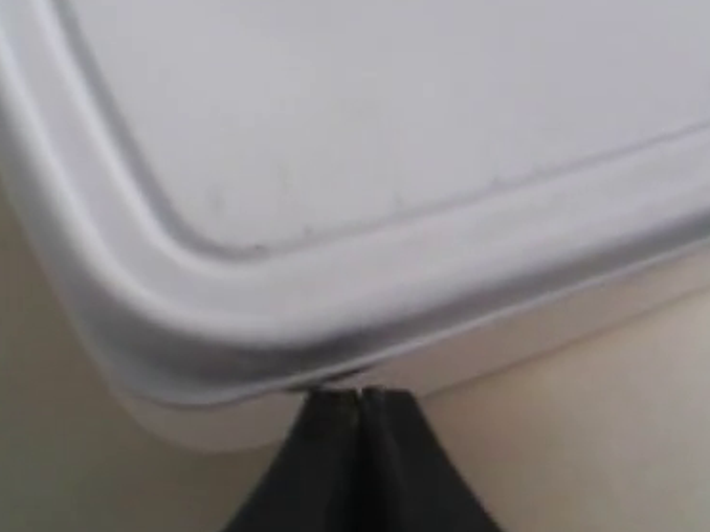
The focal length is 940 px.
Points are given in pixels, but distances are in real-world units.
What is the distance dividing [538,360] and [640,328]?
0.079ft

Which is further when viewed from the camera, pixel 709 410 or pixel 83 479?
pixel 709 410

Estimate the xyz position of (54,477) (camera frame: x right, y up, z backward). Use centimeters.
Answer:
(-5.0, -3.5, -16.0)

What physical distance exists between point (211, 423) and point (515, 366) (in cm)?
6.0

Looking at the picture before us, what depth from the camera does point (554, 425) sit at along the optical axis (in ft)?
0.59

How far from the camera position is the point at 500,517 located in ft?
0.56

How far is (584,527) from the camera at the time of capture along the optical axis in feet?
0.56

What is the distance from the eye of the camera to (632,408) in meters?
0.18

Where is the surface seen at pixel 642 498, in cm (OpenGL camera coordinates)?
(5.3, -4.2, -17.7)

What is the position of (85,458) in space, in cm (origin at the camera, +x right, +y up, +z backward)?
(-4.5, -3.2, -16.2)

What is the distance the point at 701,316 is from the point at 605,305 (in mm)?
24

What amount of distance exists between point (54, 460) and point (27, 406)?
0.01 meters

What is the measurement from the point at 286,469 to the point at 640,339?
0.12 metres

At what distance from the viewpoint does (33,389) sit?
16.6 cm

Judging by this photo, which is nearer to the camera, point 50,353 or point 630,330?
point 50,353

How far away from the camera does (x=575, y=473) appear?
17.6cm

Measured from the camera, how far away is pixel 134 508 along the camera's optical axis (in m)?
0.16

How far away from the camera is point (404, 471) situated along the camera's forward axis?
95 mm

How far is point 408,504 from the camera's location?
0.09 metres
